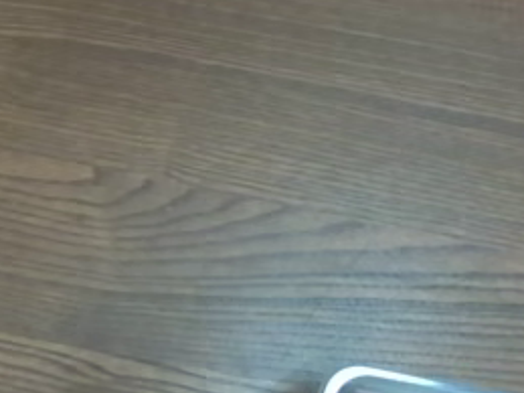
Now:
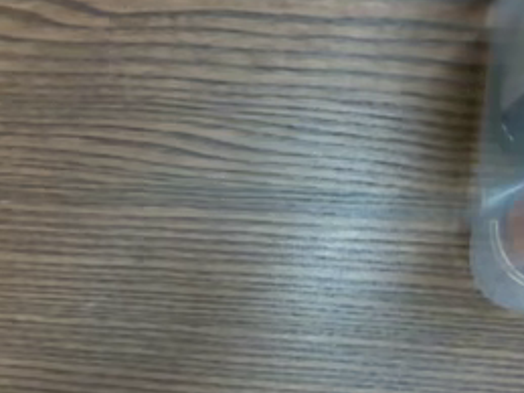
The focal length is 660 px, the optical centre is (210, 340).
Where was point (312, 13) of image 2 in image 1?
[218, 392]
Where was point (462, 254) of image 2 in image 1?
out of view
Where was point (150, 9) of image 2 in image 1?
[135, 375]
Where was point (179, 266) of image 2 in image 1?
out of view
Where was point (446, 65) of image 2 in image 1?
out of view
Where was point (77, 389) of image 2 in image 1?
out of view
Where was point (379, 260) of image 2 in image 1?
out of view
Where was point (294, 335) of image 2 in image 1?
out of view
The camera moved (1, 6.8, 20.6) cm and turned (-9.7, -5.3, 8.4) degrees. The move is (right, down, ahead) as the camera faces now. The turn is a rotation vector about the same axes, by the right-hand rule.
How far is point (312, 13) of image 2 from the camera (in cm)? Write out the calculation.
In image 1: (218, 392)
Lens distortion: small
Corrected for the turn = (218, 392) rotated by (9.7, 5.3, -8.4) degrees = (279, 274)
Parallax in y = 274 - 13 = 261 px
Pixels from centre = 274 - 340 = -66 px
Depth = (focal length × move down - pixels from centre × move ahead) / parallax = (660 × 6.8 - (-66) × 20.6) / 261 = (4488 - (-1359.6)) / 261 = 5847.6 / 261 = 22.4 cm
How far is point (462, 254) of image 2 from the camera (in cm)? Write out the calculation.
In image 1: out of view, so can't triangulate
Depth by eye ≈ 22.5 cm
